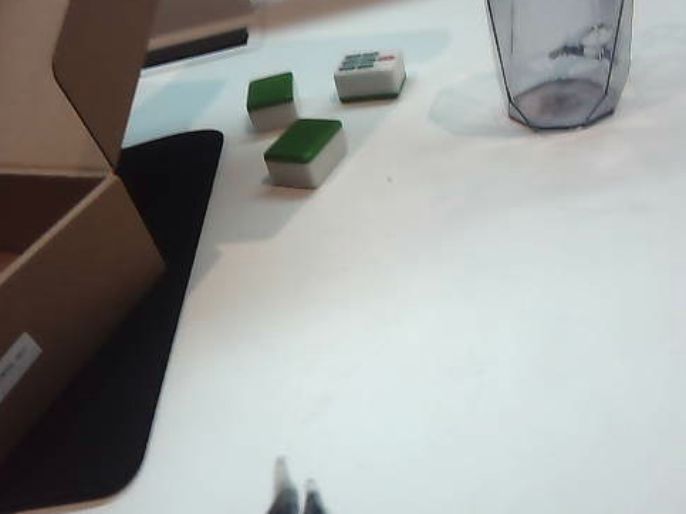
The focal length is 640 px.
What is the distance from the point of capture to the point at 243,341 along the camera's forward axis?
0.292 meters

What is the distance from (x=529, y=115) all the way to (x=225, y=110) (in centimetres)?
23.5

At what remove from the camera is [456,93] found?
16.71 inches

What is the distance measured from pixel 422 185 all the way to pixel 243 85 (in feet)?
0.754

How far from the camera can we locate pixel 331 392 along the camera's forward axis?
0.845ft

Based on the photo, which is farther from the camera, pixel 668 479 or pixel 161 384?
pixel 161 384

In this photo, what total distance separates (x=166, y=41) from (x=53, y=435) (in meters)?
0.479

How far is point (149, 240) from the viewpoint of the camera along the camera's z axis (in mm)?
325

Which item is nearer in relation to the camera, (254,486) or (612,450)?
(612,450)

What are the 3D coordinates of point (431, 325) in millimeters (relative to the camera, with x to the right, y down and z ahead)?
(37, 29, 272)

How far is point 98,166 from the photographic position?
1.041ft

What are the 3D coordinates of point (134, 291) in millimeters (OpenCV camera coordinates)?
(-102, 17, 320)

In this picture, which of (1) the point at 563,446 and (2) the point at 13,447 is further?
(2) the point at 13,447

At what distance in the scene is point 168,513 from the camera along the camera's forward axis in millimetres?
233

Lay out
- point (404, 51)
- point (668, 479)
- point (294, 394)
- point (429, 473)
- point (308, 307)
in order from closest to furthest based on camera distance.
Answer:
1. point (668, 479)
2. point (429, 473)
3. point (294, 394)
4. point (308, 307)
5. point (404, 51)

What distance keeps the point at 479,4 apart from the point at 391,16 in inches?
3.01

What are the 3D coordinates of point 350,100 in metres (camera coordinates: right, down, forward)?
(0.005, -0.110, 0.451)

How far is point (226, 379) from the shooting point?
0.908 feet

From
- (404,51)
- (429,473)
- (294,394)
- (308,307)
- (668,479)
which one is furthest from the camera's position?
(404,51)

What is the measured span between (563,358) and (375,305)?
84 mm

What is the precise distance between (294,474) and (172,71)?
0.444m

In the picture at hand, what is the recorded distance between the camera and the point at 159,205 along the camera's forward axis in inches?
15.79

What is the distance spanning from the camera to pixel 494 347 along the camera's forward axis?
0.838ft
